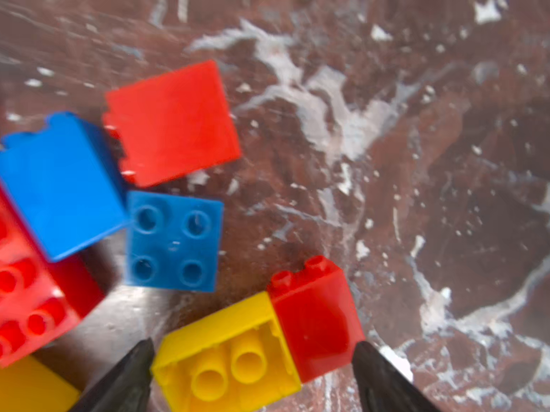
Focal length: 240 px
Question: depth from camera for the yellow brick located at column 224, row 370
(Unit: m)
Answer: 0.09 meters from the camera.

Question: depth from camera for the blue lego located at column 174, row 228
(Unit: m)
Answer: 0.08 meters from the camera.

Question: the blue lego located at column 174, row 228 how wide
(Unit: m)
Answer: Close to 0.03 meters.

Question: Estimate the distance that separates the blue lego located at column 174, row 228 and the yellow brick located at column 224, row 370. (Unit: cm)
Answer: Close to 5 centimeters.

